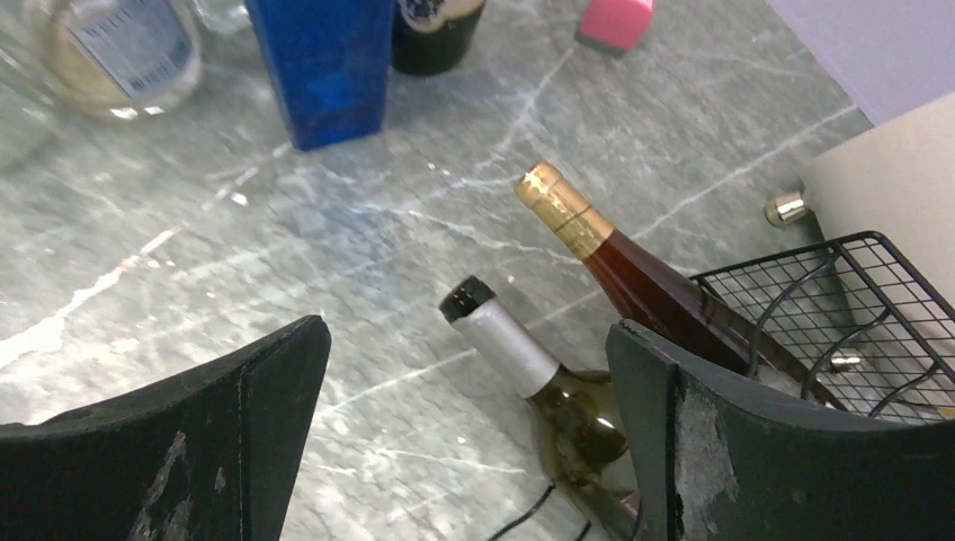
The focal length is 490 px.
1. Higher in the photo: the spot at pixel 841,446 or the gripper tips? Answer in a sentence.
In the photo, the gripper tips appear higher than the spot at pixel 841,446.
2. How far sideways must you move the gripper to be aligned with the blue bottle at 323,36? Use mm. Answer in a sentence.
The side offset from the fingertips to the blue bottle at 323,36 works out to 67 millimetres left.
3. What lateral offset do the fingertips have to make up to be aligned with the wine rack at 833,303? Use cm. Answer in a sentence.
To be in line with the wine rack at 833,303, the fingertips should slide 28.6 centimetres right.
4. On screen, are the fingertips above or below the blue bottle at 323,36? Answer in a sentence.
In the shot, the fingertips are below the blue bottle at 323,36.
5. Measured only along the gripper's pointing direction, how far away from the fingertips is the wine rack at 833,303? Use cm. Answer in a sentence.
To be level with the wine rack at 833,303, the gripper must still advance 14.9 centimetres.
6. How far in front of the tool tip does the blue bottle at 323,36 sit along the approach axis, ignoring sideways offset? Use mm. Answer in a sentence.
The forward distance from the fingertips along the gripper's pointing direction to the blue bottle at 323,36 is 134 millimetres.
